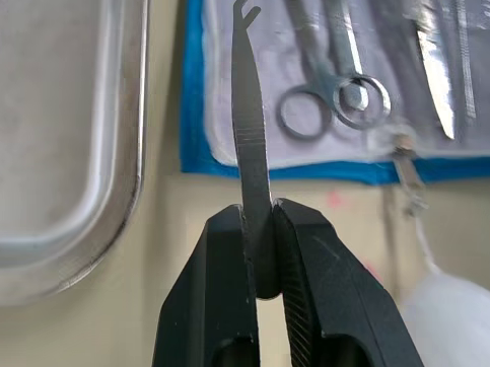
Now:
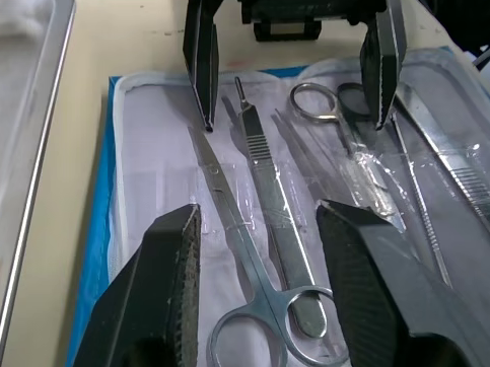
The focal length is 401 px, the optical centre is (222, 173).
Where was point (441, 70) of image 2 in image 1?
out of view
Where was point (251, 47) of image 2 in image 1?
out of view
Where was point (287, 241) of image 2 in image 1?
[343, 43]
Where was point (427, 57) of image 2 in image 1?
out of view
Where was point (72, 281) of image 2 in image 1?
[174, 62]
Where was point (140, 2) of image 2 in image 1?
out of view
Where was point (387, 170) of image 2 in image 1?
out of view
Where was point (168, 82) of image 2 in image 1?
out of view
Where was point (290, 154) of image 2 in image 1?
out of view
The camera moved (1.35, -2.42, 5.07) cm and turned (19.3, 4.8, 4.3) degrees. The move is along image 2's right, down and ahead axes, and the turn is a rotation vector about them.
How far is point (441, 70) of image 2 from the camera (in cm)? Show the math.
Same point in image 1: out of view, so can't triangulate
Depth by eye ≈ 20.4 cm
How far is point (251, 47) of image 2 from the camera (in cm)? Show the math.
Same point in image 1: out of view, so can't triangulate
Depth by eye ≈ 22.6 cm
